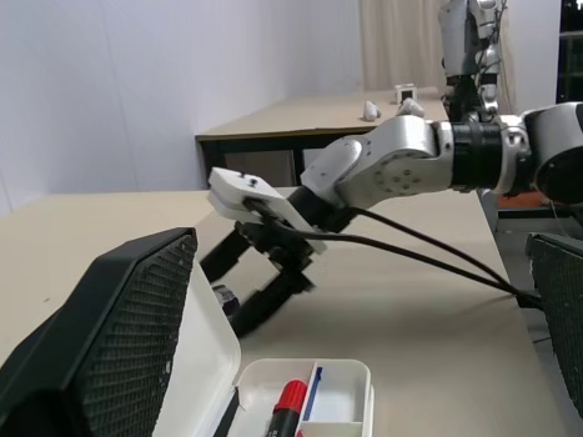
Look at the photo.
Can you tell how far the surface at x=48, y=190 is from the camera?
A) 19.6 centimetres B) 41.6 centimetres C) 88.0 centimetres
C) 88.0 centimetres
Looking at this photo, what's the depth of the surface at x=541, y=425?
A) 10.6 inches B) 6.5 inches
A) 10.6 inches
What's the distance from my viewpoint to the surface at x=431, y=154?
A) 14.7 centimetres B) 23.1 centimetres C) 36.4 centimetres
C) 36.4 centimetres
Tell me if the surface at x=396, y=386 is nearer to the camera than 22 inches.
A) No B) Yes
B) Yes
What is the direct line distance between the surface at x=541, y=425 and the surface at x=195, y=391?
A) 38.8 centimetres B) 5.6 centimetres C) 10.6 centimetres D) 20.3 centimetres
D) 20.3 centimetres
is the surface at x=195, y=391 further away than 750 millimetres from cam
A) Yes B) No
B) No
